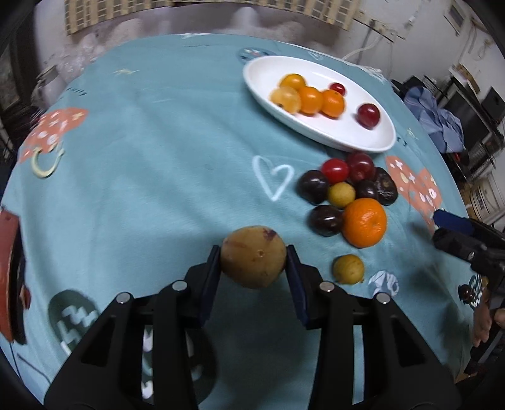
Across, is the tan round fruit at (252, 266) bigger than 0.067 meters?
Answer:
No
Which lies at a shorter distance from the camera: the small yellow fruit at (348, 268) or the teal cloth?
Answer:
The small yellow fruit
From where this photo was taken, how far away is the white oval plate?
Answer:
0.184 meters
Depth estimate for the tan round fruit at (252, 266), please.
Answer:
0.100 meters
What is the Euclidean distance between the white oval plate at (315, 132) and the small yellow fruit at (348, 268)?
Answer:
0.134 meters
